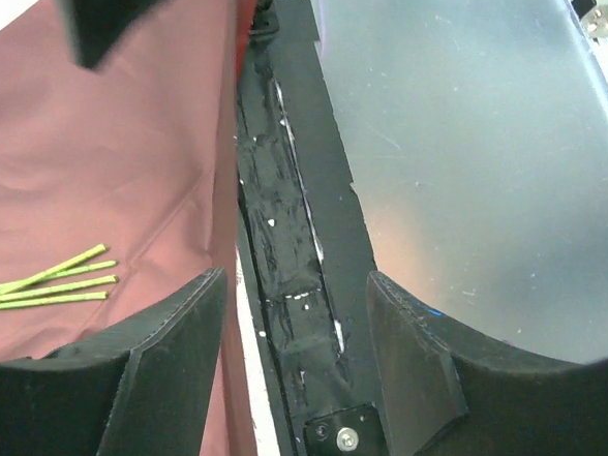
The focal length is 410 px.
In this picture, how far from the camera is the point at column 300, row 196 (centimetres)? Just the number.
41.8
Please report the distance between the lens and the point at column 363, row 77. Give it in centimetres. Just the number.
47.0
Where along the depth axis is the point at column 448, row 80, counting from the camera (centimetres)? Just the number.
48.9
Looking at this photo, what's the depth of the point at column 305, row 223 (centimetres)? Just the number.
41.1
quick q: the point at column 452, row 122 farther from cam than the point at column 275, row 221?
yes
please estimate depth for the point at column 584, row 333
Give it in centimetres. Just the number.
42.7
